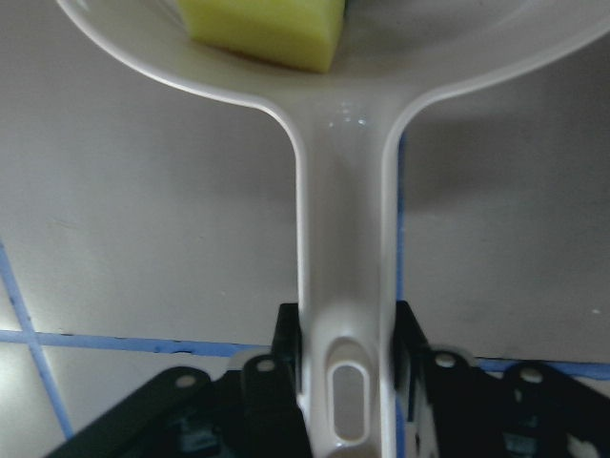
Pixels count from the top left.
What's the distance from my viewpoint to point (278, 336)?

134 millimeters

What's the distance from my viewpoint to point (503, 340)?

237 millimeters

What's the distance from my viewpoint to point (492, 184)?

208 millimeters

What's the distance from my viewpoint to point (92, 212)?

252 millimeters

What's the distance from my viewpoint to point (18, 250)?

271 millimeters

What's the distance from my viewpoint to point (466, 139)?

203 millimeters

